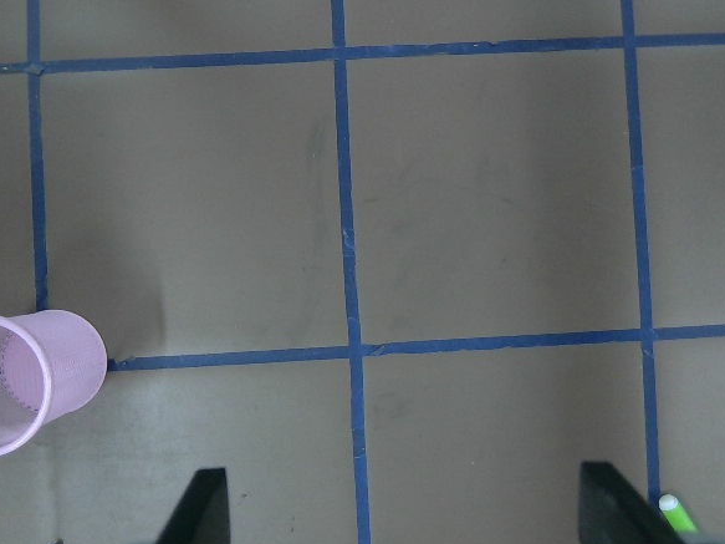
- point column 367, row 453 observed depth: 46.7cm
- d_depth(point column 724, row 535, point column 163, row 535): 36.3cm
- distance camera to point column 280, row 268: 46.4cm
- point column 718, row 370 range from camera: 47.7cm
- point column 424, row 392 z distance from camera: 46.9cm
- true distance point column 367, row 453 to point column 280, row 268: 16.5cm
